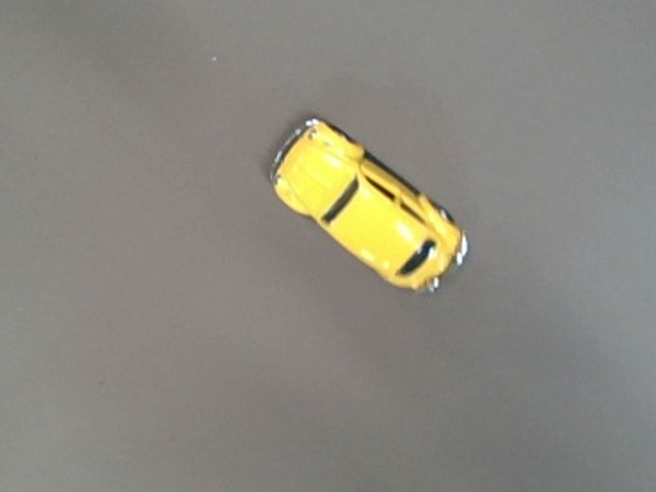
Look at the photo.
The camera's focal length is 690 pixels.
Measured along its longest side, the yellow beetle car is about 11 cm.
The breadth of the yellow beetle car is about 5 cm.
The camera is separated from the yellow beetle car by 35 cm.
